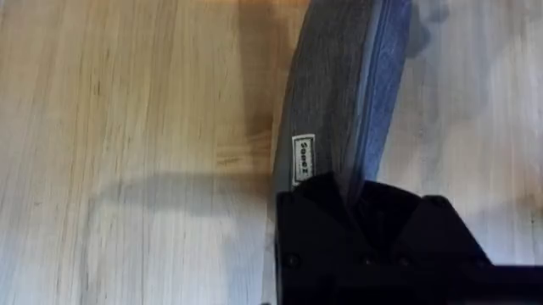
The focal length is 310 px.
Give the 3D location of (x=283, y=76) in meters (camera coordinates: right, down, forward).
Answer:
(0.013, -0.071, 0.278)

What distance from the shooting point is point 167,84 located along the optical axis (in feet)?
0.87

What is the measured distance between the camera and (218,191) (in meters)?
0.26

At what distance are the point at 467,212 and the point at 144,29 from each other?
0.33 meters

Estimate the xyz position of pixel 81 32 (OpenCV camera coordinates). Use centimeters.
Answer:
(-15.9, -10.4, 26.1)

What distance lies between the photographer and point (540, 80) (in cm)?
31.1

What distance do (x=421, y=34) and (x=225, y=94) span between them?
20.0 centimetres

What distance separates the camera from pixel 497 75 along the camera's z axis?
306 millimetres

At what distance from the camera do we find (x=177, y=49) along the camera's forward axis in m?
0.27

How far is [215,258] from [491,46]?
1.099 ft

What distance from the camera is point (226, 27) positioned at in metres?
0.28

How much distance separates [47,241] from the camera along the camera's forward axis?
238mm

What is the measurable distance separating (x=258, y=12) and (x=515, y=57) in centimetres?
26.1

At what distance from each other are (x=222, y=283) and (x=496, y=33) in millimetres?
356

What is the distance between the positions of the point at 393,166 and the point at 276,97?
0.12 metres

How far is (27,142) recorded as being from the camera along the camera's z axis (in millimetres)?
245

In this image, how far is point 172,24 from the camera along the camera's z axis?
0.27 m

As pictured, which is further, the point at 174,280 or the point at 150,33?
the point at 150,33

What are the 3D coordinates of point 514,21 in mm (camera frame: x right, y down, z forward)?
(252, -137, 317)

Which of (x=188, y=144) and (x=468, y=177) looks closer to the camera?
(x=188, y=144)

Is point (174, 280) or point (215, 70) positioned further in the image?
point (215, 70)
